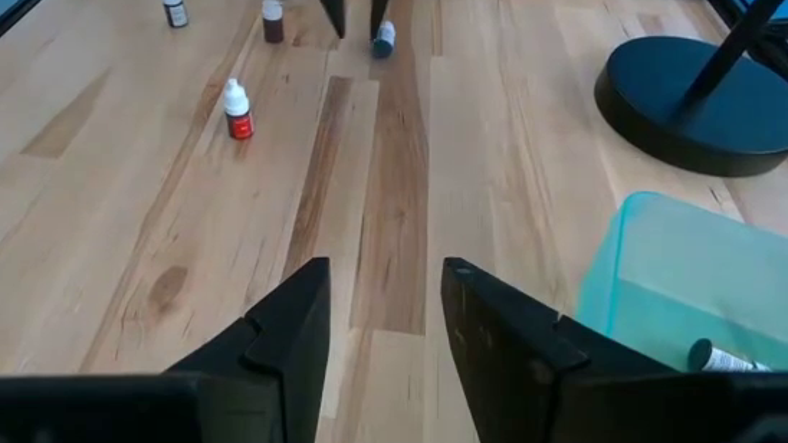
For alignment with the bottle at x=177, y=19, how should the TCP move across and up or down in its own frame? The gripper should go 17.4 cm to the left and 5.7 cm up.
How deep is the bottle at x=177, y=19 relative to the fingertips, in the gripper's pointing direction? 38.0 cm from the fingertips.
